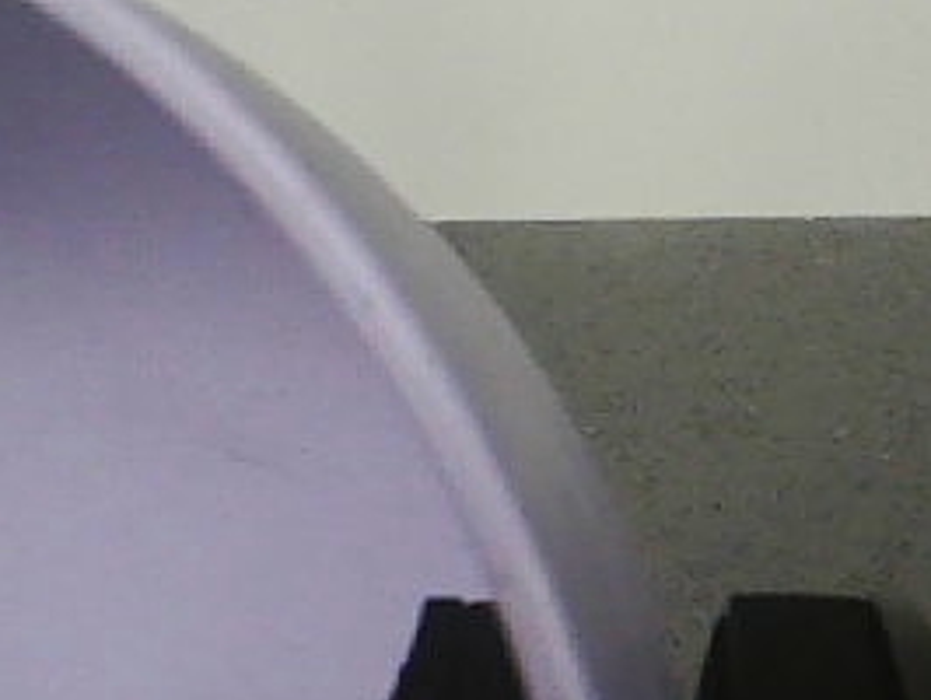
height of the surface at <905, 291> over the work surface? about 0.0 cm
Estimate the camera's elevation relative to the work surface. about 40.1 cm
